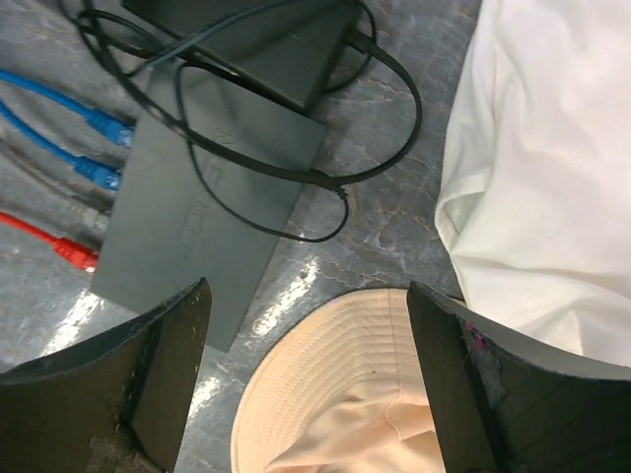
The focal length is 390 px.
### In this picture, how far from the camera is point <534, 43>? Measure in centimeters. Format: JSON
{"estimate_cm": 19.2}

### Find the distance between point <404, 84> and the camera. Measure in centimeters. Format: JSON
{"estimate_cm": 22.0}

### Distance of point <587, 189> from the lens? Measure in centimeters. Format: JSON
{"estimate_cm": 19.9}

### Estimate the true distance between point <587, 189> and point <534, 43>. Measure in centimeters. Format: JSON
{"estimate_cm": 7.9}

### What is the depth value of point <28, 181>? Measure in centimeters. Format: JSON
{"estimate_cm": 25.8}

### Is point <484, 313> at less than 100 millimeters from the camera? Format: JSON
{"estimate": false}

